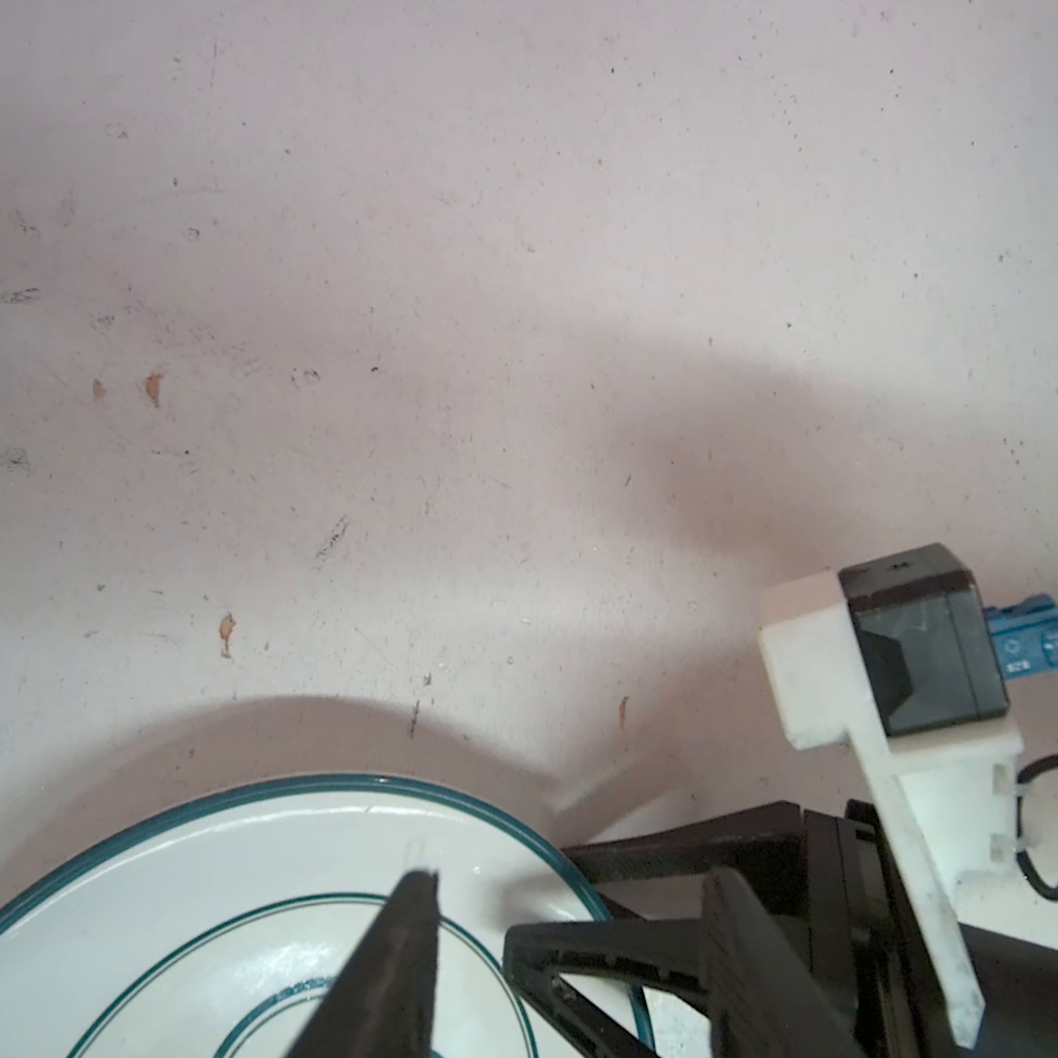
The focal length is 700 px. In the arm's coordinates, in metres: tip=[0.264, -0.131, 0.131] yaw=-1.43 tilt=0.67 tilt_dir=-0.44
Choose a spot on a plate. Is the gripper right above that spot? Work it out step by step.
Plate: pixel (102, 1028)
Going straight down, the gripper lands at: (407, 739)
Error right in the image ≈ -0.073 m
Error up in the image ≈ -0.059 m
Image right, in the arm's axes = (cos(yaw), sin(yaw)) = (cos(-1.43), sin(-1.43)) = (0.140, -0.990)
Image up, in the arm's axes = (-sin(yaw), cos(yaw)) = (0.990, 0.140)
Move = error right × image right + error up × image up = -0.073 × (0.140, -0.990) + (-0.059) × (0.990, 0.140) = (-0.069, 0.064) m
Target = tip + move = (0.264, -0.131) + (-0.069, 0.064) = (0.195, -0.067) m
Distance to move = √((-0.069)² + 0.064²) = 0.094 m
Lined up (within 0.02 m)? 0.094 ≥ 0.02, so no
